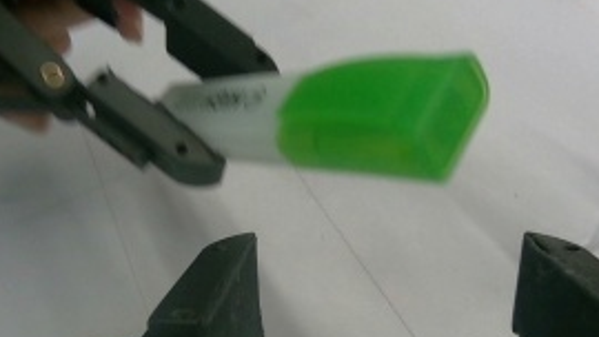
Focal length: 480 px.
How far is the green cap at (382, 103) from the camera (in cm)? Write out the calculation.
True span ≈ 2.4 cm
Edge pixels: (382, 58), (382, 174)
Span in pixels = 174 - 58 = 116 px
Distance from the camera = focal length × true span / span in pixels = 480 × 2.4 / 116 = 9.9 cm
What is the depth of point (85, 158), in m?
0.27
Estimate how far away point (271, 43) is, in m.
0.32
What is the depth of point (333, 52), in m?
0.30
